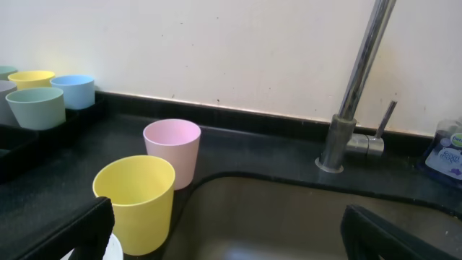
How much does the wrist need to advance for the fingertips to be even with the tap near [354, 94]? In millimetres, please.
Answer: 268
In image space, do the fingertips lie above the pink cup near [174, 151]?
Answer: no
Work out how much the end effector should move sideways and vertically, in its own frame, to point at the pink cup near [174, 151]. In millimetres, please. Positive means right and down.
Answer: [-73, 88]
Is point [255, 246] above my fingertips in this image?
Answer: no
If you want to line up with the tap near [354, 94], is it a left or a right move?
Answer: right
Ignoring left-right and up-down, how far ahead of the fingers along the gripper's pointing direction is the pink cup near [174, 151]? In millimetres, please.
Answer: 176
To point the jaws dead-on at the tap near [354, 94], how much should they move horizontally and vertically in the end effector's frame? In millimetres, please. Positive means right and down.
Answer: [181, 44]
